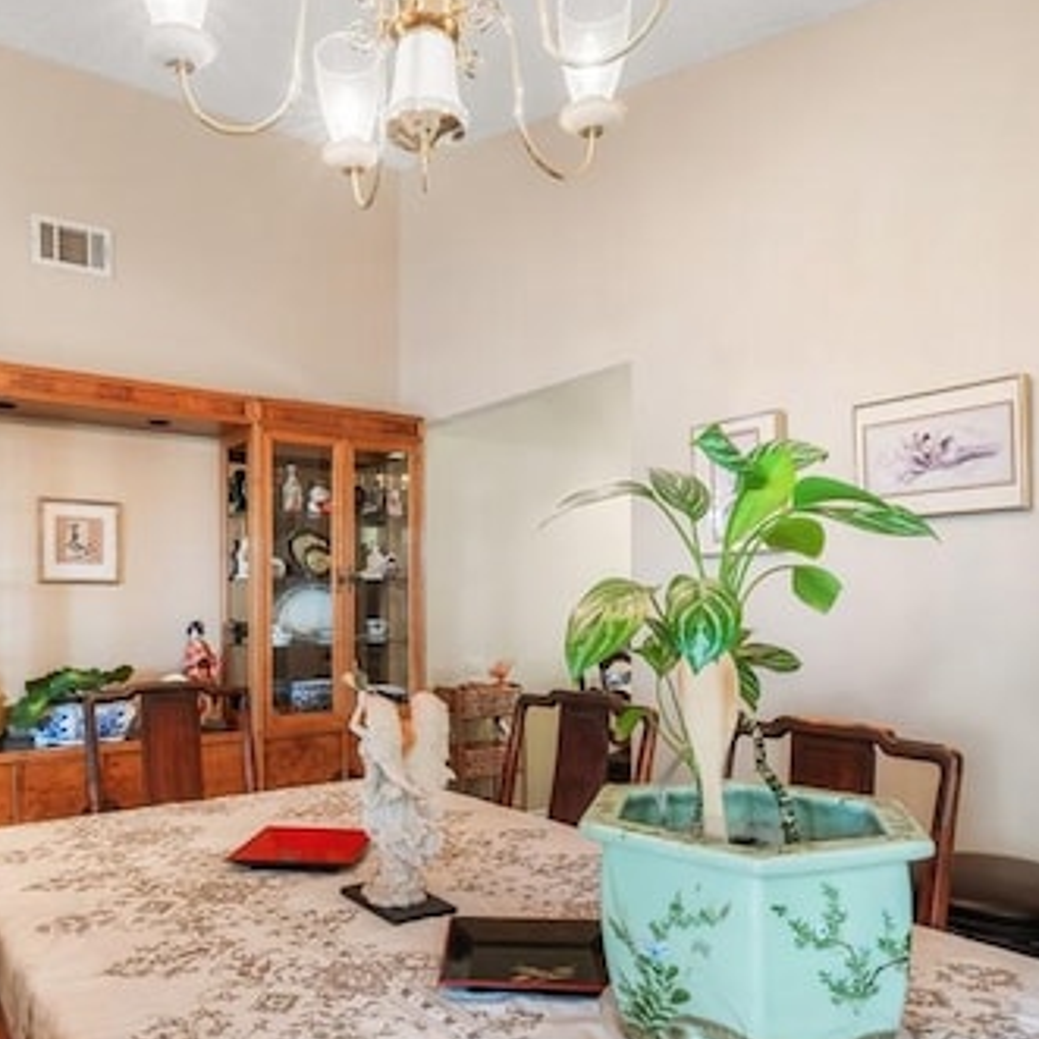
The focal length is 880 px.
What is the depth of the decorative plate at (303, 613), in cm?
375.8
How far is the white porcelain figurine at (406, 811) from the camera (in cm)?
140.8
